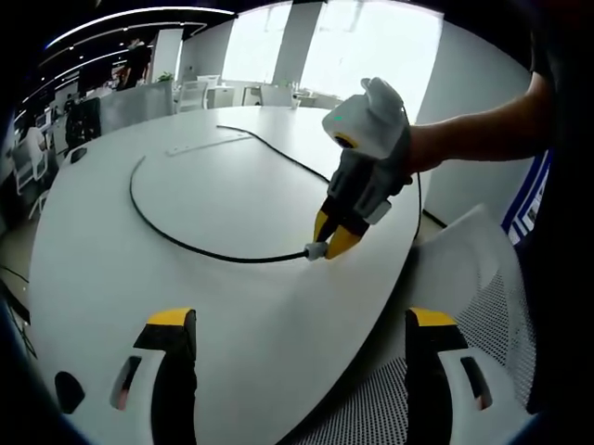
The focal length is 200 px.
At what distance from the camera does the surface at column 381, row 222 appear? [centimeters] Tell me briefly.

The surface at column 381, row 222 has a depth from the camera of 38.3 cm.

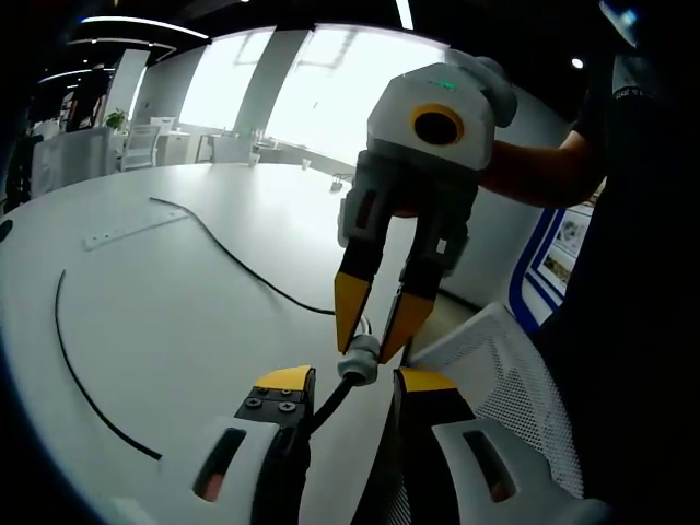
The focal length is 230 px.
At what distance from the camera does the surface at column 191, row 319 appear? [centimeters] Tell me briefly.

The surface at column 191, row 319 has a depth from the camera of 24.9 cm.

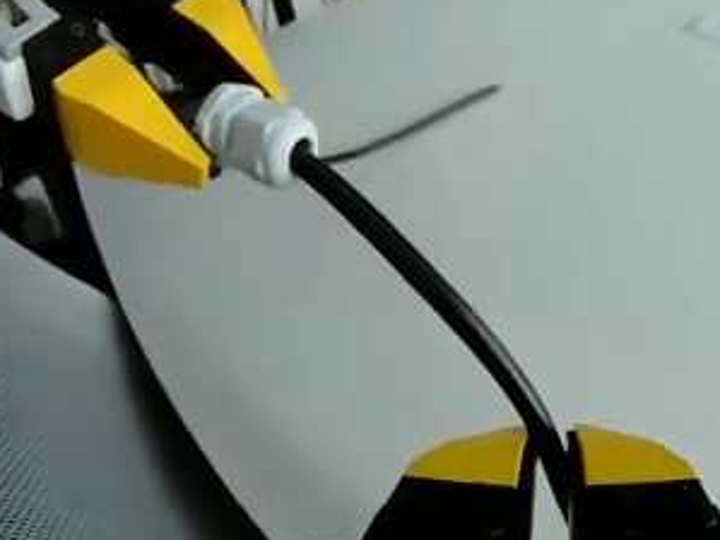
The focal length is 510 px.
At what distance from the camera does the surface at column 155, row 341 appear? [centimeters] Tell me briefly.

The surface at column 155, row 341 has a depth from the camera of 31.9 cm.

